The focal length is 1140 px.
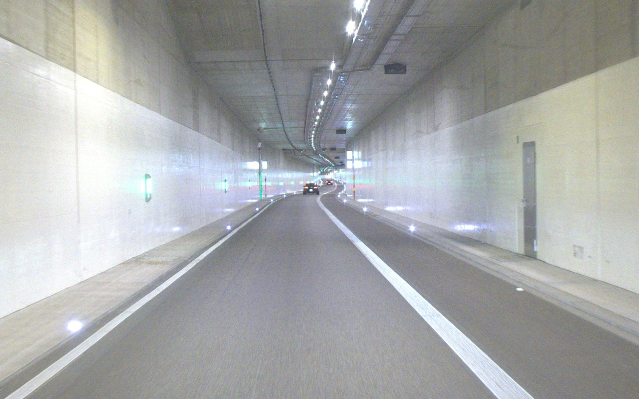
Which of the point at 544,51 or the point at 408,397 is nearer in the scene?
the point at 408,397

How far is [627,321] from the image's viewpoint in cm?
1243

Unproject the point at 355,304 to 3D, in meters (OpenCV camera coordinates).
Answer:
(0.48, 1.37, 14.34)

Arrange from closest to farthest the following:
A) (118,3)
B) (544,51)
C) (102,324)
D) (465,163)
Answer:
(102,324), (118,3), (544,51), (465,163)

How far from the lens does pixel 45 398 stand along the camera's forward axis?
824 cm

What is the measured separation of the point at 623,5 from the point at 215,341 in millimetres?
7911

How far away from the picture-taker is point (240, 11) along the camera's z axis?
1118 inches

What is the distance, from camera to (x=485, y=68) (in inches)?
1093

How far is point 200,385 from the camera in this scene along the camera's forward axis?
875cm

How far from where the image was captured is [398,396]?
8.27m

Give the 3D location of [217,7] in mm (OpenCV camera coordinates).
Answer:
(-2455, -4596, 28043)

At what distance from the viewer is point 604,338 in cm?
1113

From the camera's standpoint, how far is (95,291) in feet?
51.9

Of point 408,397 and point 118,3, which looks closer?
point 408,397

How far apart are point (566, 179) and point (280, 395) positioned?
1186 centimetres

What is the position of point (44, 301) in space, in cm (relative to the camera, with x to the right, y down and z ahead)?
(-327, 127, 1365)

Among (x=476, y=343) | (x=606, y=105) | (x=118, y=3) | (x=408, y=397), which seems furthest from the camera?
(x=118, y=3)

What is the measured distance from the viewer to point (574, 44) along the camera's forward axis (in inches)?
721

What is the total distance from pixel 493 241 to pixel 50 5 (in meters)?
15.2

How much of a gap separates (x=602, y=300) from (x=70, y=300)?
22.3ft

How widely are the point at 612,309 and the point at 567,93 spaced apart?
6.33 metres

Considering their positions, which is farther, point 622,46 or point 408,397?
point 622,46

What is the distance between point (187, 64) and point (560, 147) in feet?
43.8
